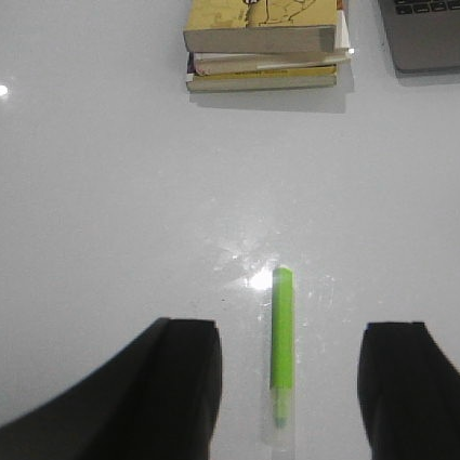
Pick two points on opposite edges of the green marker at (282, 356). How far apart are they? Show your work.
Physical span ≈ 12.8 cm
Edges: (282, 266), (282, 446)
Span in pixels = 446 − 266 = 180 px
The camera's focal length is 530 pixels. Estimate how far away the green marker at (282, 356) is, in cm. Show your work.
Distance = focal length × physical span / span in pixels = 530 × 12.8 / 180 = 37.7 cm
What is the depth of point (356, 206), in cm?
45.8
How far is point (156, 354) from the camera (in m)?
0.10
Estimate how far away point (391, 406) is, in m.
0.09
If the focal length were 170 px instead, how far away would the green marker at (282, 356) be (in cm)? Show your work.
Distance = focal length × physical span / span in pixels = 170 × 12.8 / 180 = 12.1 cm
